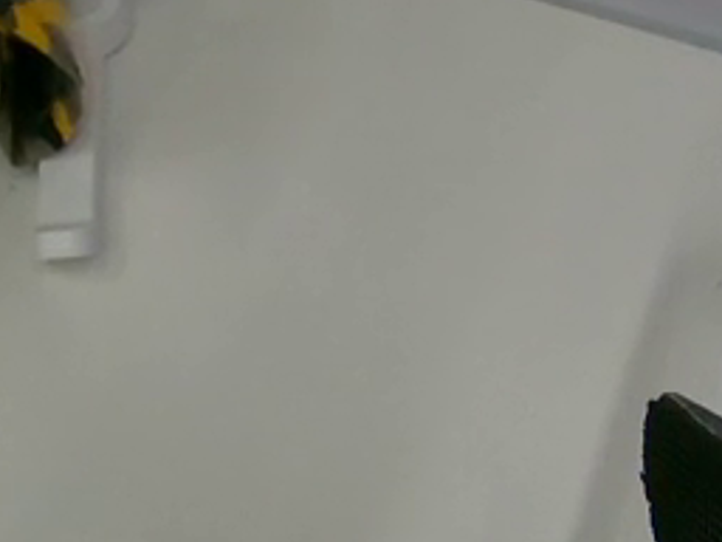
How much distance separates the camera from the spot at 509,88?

65.8 cm

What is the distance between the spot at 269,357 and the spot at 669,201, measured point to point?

24.1 cm

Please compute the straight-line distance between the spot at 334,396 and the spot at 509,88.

23.3 cm

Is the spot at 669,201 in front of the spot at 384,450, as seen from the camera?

no

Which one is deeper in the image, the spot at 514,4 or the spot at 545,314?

the spot at 514,4

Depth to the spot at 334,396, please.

53.0 cm

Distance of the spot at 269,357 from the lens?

54.1 cm

